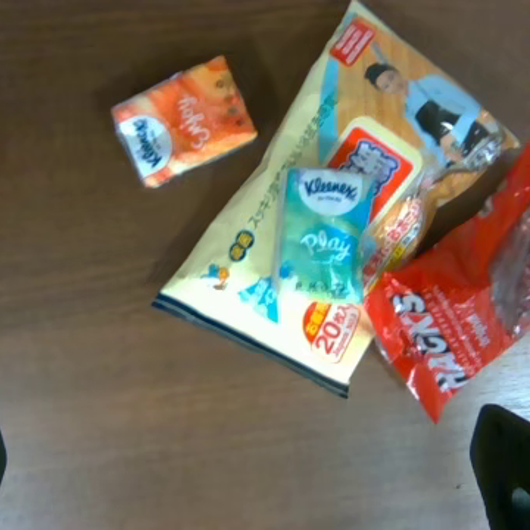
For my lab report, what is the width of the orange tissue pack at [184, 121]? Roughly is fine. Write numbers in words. eight centimetres
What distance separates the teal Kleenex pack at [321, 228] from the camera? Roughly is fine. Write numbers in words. twenty-seven centimetres
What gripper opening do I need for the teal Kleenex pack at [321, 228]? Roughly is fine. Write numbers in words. five centimetres
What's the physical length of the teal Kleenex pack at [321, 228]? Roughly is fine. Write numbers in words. seven centimetres
